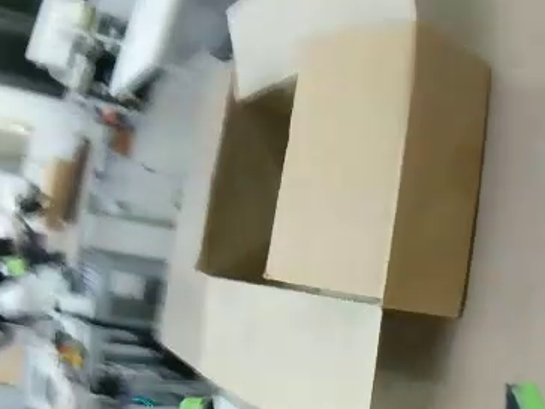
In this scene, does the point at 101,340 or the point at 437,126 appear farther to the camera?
the point at 101,340

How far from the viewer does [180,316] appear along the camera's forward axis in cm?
101.0

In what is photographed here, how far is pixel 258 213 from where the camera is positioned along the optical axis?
744 millimetres

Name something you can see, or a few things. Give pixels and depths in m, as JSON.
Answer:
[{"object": "box", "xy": [366, 177], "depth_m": 0.435}]

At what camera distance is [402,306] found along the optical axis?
0.417 meters

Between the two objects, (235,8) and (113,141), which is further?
(113,141)

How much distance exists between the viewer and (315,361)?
18.54 inches

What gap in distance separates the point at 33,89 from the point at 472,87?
5.426 meters

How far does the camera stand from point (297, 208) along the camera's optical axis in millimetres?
475

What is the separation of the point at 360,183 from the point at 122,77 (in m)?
1.779

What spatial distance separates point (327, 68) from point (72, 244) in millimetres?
1850

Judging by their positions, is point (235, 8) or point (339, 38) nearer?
point (339, 38)

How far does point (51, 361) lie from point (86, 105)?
292.1 cm

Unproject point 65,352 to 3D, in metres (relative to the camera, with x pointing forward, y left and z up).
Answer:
(2.341, 0.983, -0.669)

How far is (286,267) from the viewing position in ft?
1.536

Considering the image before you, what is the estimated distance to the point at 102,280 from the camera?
7.106 ft

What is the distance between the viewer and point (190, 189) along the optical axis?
1.104m

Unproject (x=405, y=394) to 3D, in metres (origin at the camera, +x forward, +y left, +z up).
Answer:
(0.494, -0.127, -0.185)
